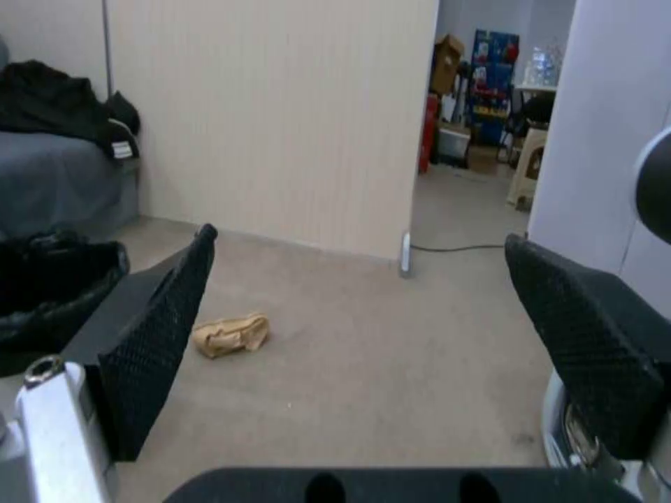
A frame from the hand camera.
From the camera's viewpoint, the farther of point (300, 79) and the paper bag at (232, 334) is point (300, 79).
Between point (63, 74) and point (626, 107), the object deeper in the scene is point (63, 74).
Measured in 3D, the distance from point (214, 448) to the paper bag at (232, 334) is 242 mm.
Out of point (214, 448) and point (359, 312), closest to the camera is point (214, 448).
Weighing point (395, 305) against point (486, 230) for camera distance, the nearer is point (395, 305).
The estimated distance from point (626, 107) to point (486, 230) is 931 mm.
